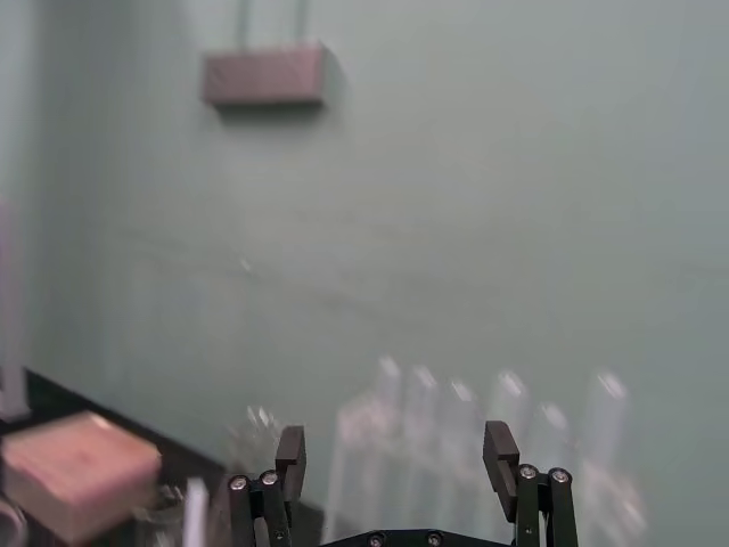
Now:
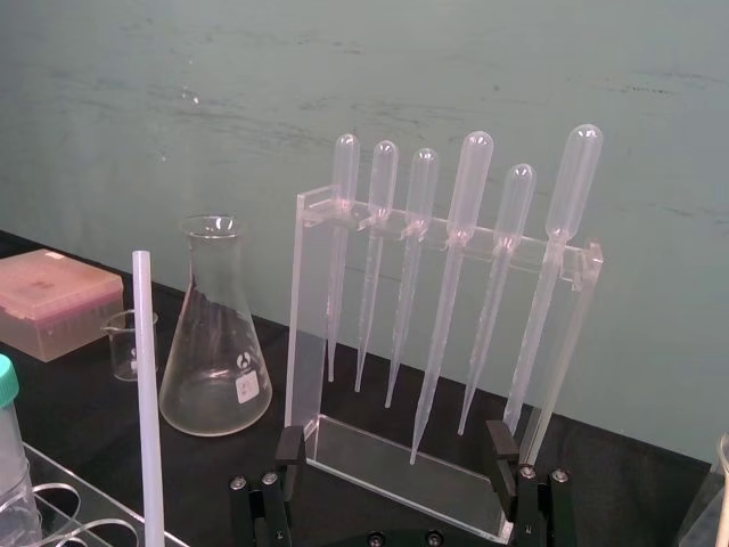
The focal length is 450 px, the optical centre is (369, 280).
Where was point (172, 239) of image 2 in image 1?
[208, 391]
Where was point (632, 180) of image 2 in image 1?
[666, 366]
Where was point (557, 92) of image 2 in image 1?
[582, 280]
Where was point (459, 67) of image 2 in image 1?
[488, 254]
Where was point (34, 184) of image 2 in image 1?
[91, 329]
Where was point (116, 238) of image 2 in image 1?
[155, 385]
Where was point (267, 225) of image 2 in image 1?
[301, 384]
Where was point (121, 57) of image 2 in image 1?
[188, 228]
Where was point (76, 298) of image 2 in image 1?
[114, 474]
